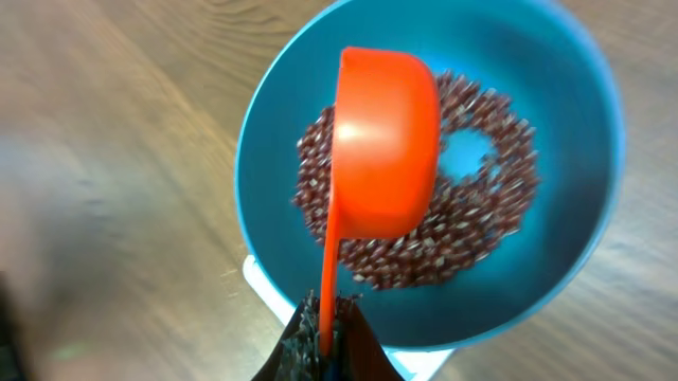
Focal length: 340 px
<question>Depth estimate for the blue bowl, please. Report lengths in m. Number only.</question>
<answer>0.150</answer>
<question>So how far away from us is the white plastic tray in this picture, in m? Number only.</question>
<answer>0.207</answer>
